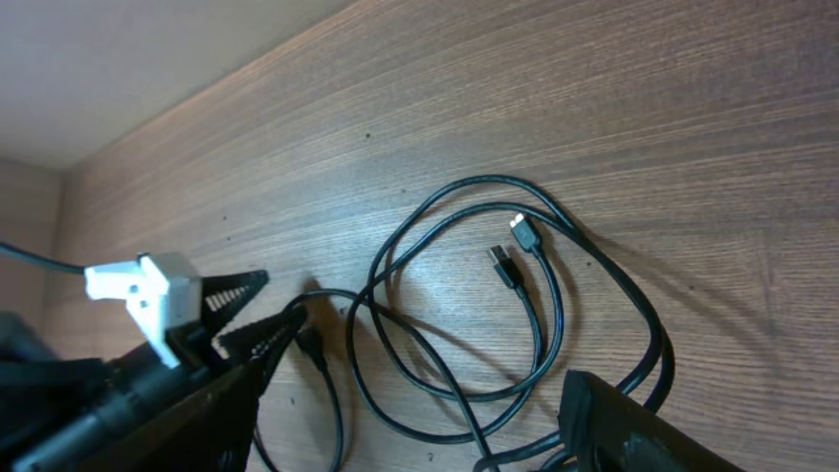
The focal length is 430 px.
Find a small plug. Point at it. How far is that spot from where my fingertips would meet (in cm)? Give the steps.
Where the fingertips would meet: at (414, 391), depth ≈ 9.5 cm
Small plug: at (507, 270), depth ≈ 29.5 cm
Ahead = object depth − fingertip depth = 29.5 − 9.5 = 20.0 cm
Right of the fingertips ≈ 6.5 cm
Down from the fingertips ≈ -1.0 cm
Distance = √(ahead² + right² + down²) = √(20.0² + 6.5² + (-1.0)²) = 21.1 cm
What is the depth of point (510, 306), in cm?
29.9
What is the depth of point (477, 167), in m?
0.33
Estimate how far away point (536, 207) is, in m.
0.30
